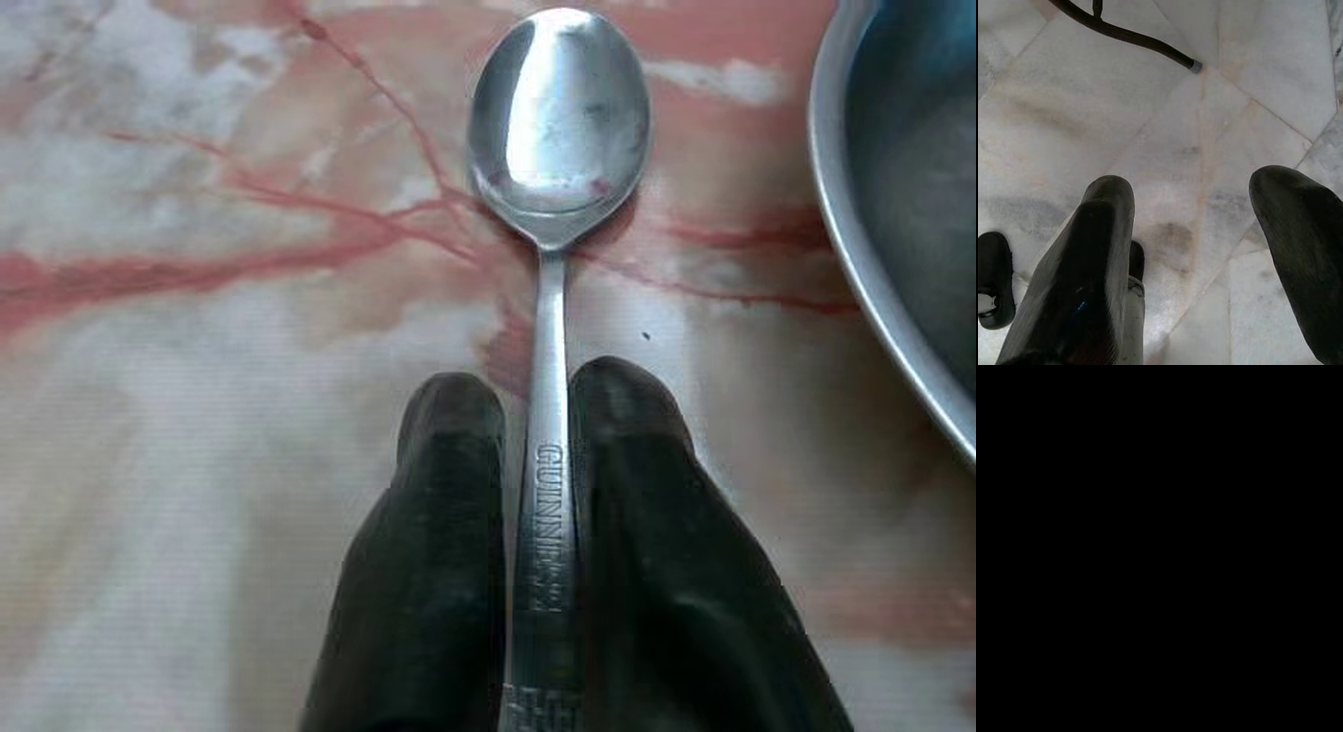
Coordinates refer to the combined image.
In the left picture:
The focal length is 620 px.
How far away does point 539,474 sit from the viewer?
4.09 inches

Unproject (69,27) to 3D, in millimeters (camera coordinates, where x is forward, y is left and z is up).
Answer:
(187, 128, 103)

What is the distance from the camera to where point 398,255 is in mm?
134

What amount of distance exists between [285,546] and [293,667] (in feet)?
0.063

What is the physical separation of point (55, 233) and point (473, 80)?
108 millimetres

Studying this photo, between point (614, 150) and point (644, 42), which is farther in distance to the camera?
point (644, 42)

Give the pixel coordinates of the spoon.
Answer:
(556, 137)

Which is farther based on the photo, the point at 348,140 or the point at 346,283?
the point at 348,140

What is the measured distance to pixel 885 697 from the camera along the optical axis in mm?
89

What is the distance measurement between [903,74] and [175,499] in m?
0.164

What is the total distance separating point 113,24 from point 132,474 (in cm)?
15.0

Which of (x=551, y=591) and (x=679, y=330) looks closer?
(x=551, y=591)

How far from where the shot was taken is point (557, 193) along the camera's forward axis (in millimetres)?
138

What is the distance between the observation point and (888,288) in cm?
8.6

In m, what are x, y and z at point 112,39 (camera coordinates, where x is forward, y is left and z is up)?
(0.182, 0.112, 0.097)

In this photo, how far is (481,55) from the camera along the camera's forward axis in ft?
0.535

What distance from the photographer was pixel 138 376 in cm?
12.5

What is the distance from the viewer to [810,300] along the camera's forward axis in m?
0.121
